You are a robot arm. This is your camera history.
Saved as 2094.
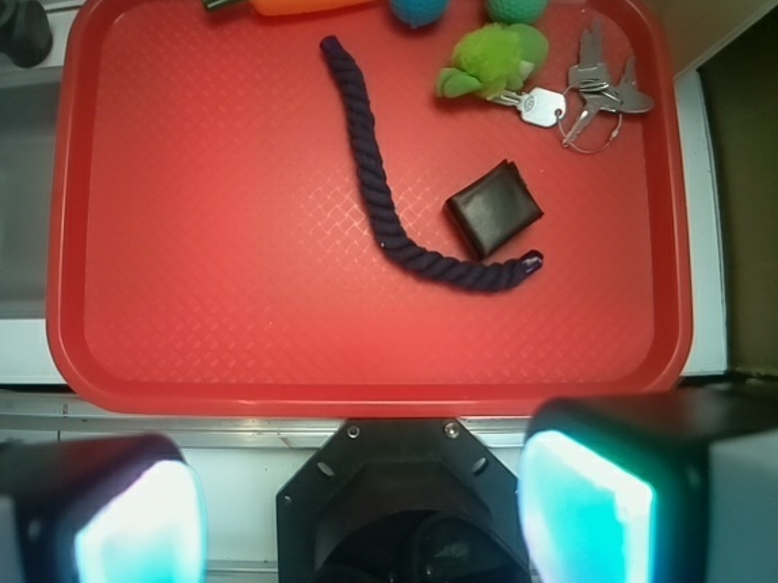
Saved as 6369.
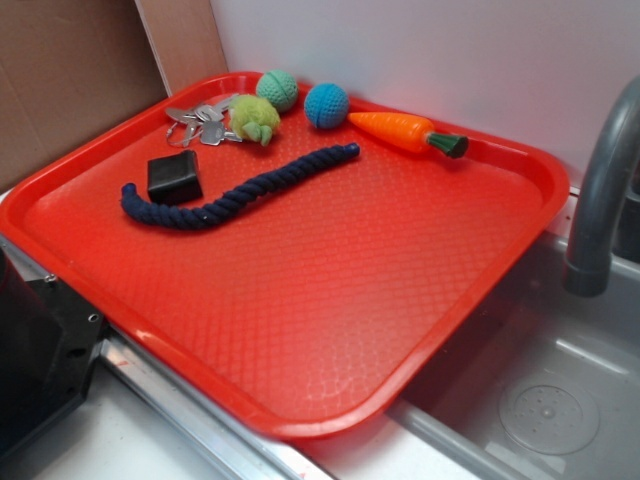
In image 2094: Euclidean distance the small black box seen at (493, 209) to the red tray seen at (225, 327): 18.4 cm.
